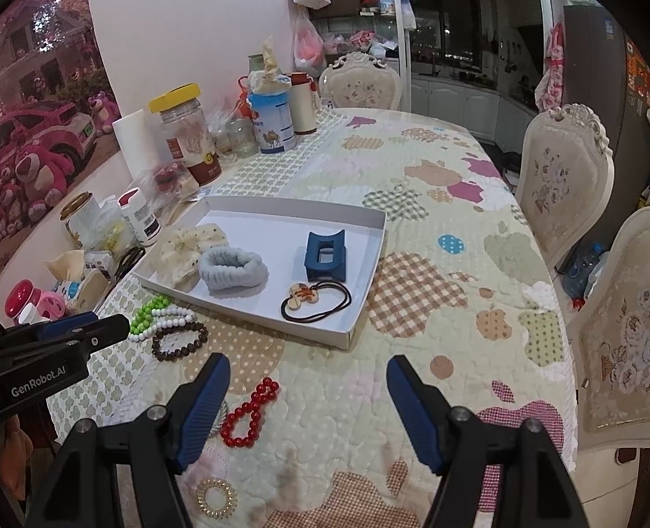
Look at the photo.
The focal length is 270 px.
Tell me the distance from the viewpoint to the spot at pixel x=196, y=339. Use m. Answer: ~0.290 m
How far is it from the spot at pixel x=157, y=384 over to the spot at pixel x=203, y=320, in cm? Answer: ~10.1 cm
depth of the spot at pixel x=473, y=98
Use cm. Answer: ~242.3 cm
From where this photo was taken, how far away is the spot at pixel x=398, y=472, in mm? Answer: ~176 mm
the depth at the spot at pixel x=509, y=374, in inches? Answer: ~8.9 in
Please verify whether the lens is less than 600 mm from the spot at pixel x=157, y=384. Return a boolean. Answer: true
